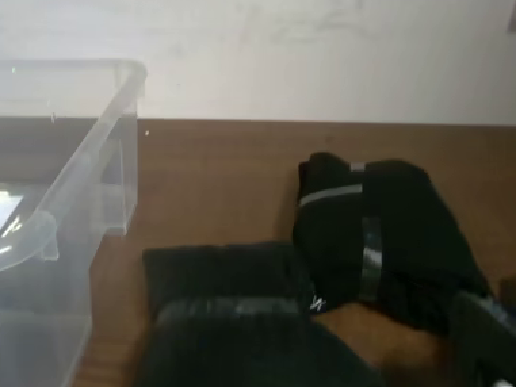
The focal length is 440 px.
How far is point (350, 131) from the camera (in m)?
0.590
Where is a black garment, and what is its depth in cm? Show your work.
Position in the image: (425, 268)
Opposite edges: (294, 234), (470, 252)
Span in the image = √((470 − 294)² + (252 − 234)²) = 177 px
Actual span ≈ 12.4 cm
Distance = focal length × actual span ÷ span in the image = 440 × 12.4 ÷ 177 = 30.8 cm
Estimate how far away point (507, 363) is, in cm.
6.6
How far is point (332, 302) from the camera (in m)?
0.313
